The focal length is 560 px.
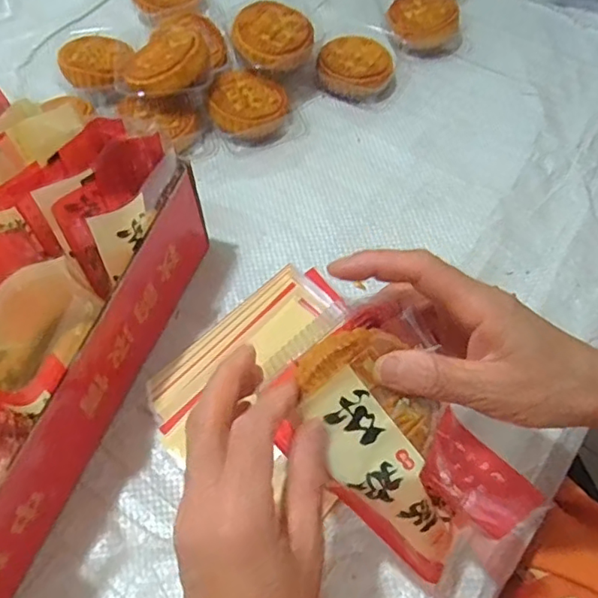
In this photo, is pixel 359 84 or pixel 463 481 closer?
pixel 463 481

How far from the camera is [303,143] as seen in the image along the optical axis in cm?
53.7

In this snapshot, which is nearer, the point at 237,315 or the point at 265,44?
the point at 237,315

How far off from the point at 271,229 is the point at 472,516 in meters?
0.291

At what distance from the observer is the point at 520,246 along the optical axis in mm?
472

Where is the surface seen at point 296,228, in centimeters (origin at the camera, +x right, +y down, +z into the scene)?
(-0.2, -6.2, 48.9)

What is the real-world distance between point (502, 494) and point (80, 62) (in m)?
0.523

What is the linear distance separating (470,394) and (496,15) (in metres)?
0.525

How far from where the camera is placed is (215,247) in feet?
1.570

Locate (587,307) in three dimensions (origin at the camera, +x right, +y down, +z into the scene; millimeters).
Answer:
(228, 7, 444)

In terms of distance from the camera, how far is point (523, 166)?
51.0cm

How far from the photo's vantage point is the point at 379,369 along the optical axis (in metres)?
0.261

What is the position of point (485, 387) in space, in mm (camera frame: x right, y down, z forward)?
(83, 39, 251)

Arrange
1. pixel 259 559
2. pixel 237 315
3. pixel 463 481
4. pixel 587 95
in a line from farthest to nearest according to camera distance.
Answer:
pixel 587 95
pixel 237 315
pixel 463 481
pixel 259 559

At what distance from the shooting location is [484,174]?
1.676 feet

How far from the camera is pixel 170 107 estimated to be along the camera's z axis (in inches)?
20.45

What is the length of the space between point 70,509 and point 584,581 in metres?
0.377

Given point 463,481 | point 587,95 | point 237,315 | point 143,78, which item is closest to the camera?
point 463,481

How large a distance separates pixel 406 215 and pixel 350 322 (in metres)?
0.232

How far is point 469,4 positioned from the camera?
62.4 centimetres

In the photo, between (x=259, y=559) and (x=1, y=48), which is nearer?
(x=259, y=559)

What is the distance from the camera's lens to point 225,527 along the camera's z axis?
21.3 centimetres

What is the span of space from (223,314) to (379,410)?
0.695 ft
